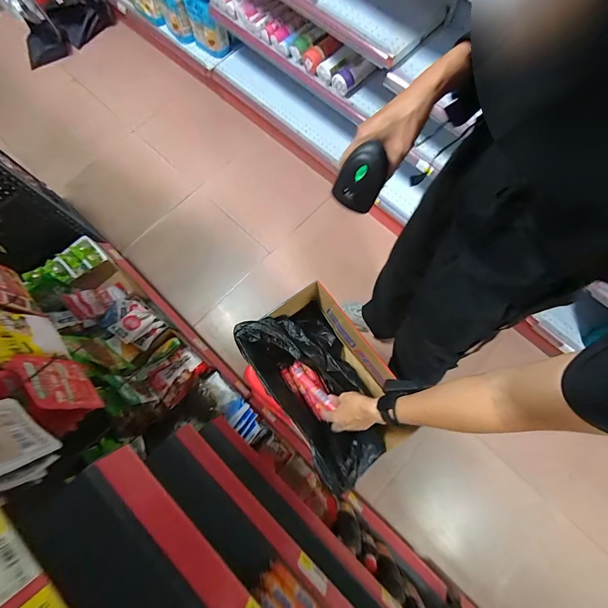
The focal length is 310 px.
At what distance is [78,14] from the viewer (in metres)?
1.726

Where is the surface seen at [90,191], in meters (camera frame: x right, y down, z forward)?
(-0.996, -0.524, 1.457)

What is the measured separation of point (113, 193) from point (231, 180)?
56.3 centimetres

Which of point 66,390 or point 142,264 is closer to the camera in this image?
point 66,390

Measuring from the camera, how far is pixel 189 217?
138.5 centimetres

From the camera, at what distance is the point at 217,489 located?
22.42 inches

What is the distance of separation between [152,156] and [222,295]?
78.5cm

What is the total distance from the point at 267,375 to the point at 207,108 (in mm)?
1444

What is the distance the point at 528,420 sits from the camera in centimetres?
32.9

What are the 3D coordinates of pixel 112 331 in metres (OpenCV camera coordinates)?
(-0.636, 0.090, 1.034)

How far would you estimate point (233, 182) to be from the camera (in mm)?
1483

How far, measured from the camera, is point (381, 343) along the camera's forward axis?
131.5 cm

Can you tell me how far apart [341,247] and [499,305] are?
1.065 m

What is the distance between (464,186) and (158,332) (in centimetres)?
101.4

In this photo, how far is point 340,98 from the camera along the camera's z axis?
121.7cm

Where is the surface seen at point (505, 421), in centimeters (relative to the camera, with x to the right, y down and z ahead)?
(22.7, 13.2, 35.0)

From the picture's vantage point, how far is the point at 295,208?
1.496 m

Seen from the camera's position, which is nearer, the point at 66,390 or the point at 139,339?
the point at 66,390

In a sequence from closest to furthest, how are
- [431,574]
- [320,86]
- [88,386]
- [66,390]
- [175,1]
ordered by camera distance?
1. [66,390]
2. [88,386]
3. [431,574]
4. [320,86]
5. [175,1]

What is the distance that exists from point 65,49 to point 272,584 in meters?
2.541

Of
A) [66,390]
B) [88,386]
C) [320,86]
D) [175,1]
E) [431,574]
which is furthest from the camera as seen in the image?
[175,1]

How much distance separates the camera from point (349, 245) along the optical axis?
5.132ft

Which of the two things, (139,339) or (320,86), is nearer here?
(139,339)
